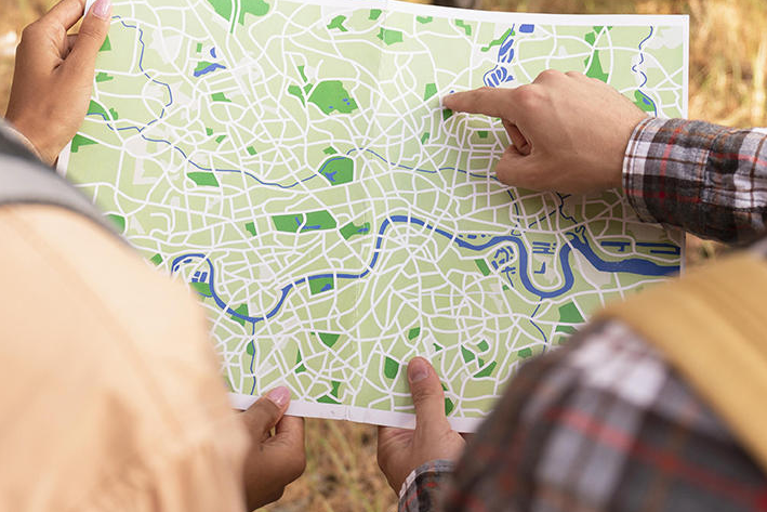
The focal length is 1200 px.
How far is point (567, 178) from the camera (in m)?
1.138
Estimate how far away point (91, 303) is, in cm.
70.3
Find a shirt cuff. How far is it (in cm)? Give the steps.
Position in the image: (642, 166)
Opposite edges: (642, 221), (647, 117)
Size in pixels = sqrt((647 - 642)^2 + (221 - 117)^2) = 104 px
Real size: about 9.8 cm
Distance = focal length * real size / size in pixels = 1200 * 9.8 / 104 = 113.1 cm
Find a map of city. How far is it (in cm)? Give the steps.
Position in the image: (359, 182)
Opposite edges: (91, 113), (679, 264)
Size in pixels = sqrt((679 - 91)^2 + (264 - 113)^2) = 607 px
Real size: about 59.4 cm
Distance = focal length * real size / size in pixels = 1200 * 59.4 / 607 = 117.4 cm
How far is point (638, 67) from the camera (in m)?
1.210
